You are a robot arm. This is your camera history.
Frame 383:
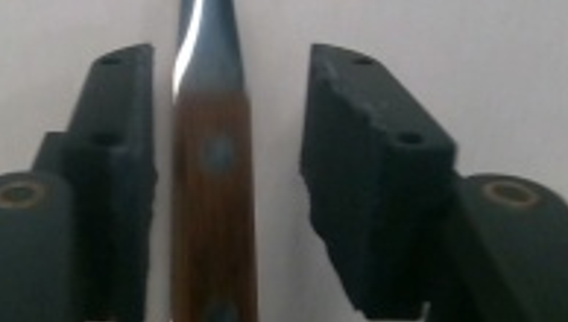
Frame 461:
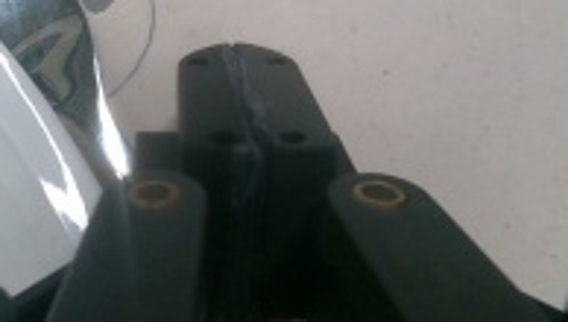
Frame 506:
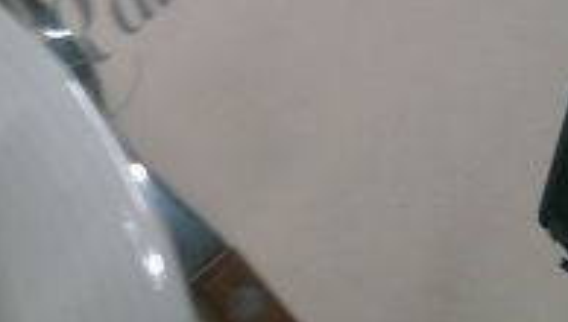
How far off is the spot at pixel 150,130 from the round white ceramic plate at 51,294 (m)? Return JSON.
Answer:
{"estimate_m": 0.054}
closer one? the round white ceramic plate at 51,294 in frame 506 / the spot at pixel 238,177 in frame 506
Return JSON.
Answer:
{"estimate": "round white ceramic plate at 51,294 in frame 506"}
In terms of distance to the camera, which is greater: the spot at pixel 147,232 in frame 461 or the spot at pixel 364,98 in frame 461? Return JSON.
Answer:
{"estimate": "spot at pixel 364,98 in frame 461"}
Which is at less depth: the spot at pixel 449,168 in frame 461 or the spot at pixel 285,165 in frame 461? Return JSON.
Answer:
{"estimate": "spot at pixel 285,165 in frame 461"}
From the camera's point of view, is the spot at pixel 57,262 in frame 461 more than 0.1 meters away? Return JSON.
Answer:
{"estimate": false}
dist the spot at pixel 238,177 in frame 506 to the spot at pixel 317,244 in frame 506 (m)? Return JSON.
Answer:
{"estimate_m": 0.025}
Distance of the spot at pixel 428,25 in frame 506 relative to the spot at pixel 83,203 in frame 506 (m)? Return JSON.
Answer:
{"estimate_m": 0.115}
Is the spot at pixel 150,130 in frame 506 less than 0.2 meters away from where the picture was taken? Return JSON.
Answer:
{"estimate": true}
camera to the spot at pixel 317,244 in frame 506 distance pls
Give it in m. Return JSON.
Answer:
{"estimate_m": 0.155}
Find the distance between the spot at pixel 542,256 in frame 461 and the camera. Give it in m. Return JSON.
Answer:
{"estimate_m": 0.125}
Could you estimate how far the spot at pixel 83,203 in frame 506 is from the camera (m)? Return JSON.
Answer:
{"estimate_m": 0.110}
